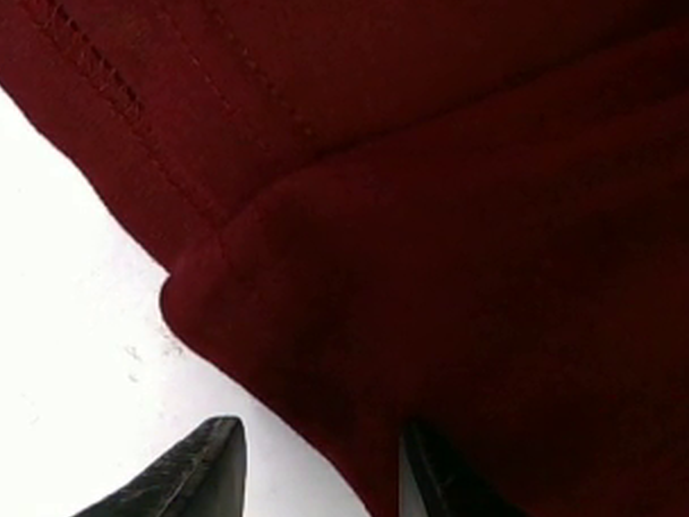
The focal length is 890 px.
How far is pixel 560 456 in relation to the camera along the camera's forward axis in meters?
0.14

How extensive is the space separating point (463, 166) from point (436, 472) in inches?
1.66

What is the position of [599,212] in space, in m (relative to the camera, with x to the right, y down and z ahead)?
(0.035, -0.006, 0.122)

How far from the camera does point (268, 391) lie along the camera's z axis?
0.15 metres

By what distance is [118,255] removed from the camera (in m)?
0.15

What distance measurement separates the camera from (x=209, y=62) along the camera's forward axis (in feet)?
0.43

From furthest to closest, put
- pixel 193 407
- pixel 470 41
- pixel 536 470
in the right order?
pixel 193 407
pixel 536 470
pixel 470 41

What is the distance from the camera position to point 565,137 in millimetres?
119

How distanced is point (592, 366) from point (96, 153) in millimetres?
85

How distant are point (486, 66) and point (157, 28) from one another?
0.05 m

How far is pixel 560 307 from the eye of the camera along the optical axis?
13.0 centimetres

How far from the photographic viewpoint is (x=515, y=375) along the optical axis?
5.39 inches

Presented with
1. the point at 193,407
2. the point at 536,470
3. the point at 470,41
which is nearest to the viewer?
the point at 470,41

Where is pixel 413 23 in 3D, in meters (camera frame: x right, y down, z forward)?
(0.009, -0.031, 0.120)

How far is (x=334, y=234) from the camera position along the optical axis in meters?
0.13

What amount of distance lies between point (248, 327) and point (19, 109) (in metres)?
0.05

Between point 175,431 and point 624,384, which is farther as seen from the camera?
point 175,431

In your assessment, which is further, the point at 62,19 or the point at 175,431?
the point at 175,431

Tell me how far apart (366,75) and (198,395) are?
0.07 m

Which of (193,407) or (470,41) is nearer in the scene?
(470,41)

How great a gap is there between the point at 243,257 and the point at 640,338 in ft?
0.20

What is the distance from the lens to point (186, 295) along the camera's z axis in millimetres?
143

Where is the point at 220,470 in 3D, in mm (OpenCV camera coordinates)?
(-19, 32, 131)
